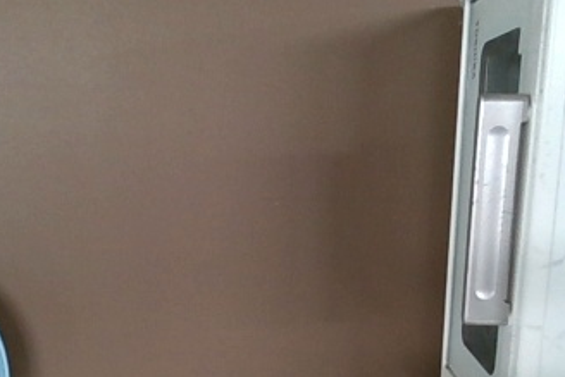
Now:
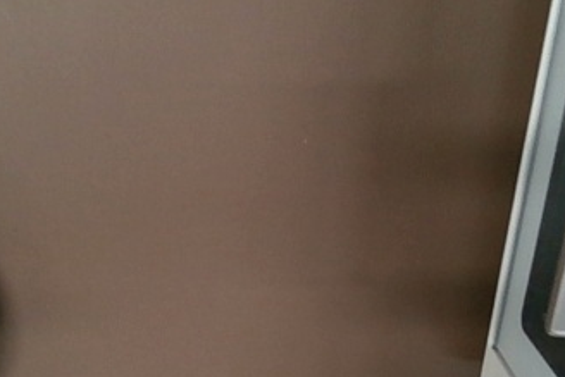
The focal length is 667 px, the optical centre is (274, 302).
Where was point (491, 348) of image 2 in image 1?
[445, 368]
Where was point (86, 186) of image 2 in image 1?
[100, 248]
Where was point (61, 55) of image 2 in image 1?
[79, 144]
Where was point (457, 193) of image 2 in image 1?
[405, 239]
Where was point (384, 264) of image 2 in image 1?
[350, 302]
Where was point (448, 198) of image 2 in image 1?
[398, 244]
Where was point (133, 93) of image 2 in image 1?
[137, 171]
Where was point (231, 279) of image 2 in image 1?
[222, 321]
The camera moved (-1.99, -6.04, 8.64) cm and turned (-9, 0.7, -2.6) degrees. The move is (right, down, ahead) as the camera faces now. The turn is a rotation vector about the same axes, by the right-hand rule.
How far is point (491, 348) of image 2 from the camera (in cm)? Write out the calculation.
Match in image 1: (445, 368)
Lens distortion: small
Without the rotation = (445, 368) rotated by (9, -0.7, 2.6) degrees = (435, 270)
Shift in y = 270 − 348 = -78 px
Pixels from centre = 270 − 302 = -32 px
Depth = (focal length × move down − pixels from centre × move ahead) ÷ shift = (667 × (-6.04) − (-32) × 8.64) ÷ (-78) = (-4028.68 − (-276.48)) ÷ (-78) = -3752.2 ÷ (-78) = 48.1 cm
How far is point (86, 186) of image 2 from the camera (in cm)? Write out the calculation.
Match in image 1: (100, 248)
Lens distortion: small
Without the rotation = (100, 248) rotated by (9, -0.7, 2.6) degrees = (92, 132)
Shift in y = 132 − 186 = -54 px
Pixels from centre = 132 − 302 = -170 px
Depth = (focal length × move down − pixels from centre × move ahead) ÷ shift = (667 × (-6.04) − (-170) × 8.64) ÷ (-54) = (-4028.68 − (-1468.8)) ÷ (-54) = -2559.88 ÷ (-54) = 47.4 cm
